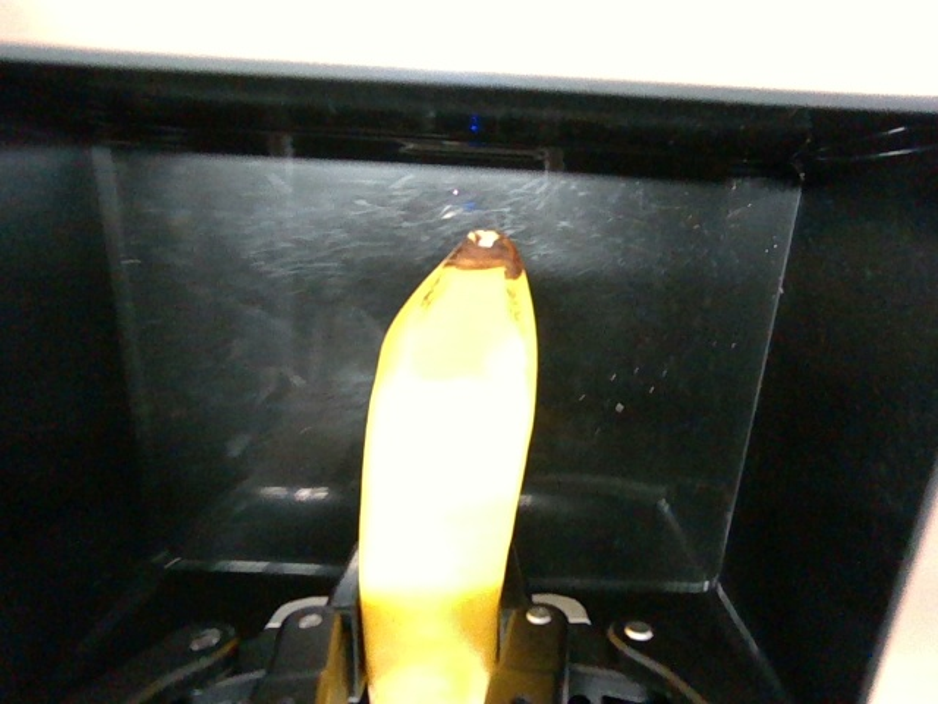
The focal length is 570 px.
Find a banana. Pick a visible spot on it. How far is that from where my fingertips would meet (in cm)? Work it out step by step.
Where the fingertips would meet: at (437, 573), depth ≈ 16.4 cm
Banana: at (450, 411), depth ≈ 12.7 cm
Ahead = object depth - fingertip depth = 12.7 - 16.4 = -3.7 cm
Right of the fingertips ≈ 0.5 cm
Down from the fingertips ≈ -5.0 cm
Total distance = sqrt(ahead^2 + right^2 + down^2) = sqrt((-3.7)^2 + 0.5^2 + (-5.0)^2) = 6.2 cm
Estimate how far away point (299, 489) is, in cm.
25.3
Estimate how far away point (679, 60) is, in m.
0.197
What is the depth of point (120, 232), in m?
0.225
